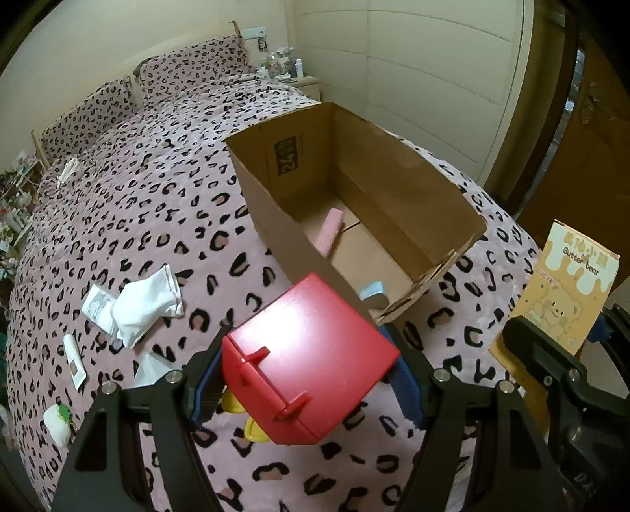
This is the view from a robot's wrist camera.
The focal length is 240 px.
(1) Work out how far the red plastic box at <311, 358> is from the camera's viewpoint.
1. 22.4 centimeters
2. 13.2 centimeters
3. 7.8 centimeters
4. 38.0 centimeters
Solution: 3.
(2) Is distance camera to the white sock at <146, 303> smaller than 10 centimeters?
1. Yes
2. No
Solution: 2.
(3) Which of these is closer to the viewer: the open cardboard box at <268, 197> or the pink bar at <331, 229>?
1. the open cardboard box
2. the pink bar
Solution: 1.
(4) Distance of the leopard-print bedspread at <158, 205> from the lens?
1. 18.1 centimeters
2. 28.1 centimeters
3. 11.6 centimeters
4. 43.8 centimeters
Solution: 4.
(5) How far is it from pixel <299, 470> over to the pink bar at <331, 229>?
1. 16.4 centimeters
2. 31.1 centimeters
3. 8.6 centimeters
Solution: 2.
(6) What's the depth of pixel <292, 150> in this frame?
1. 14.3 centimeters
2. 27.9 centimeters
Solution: 2.
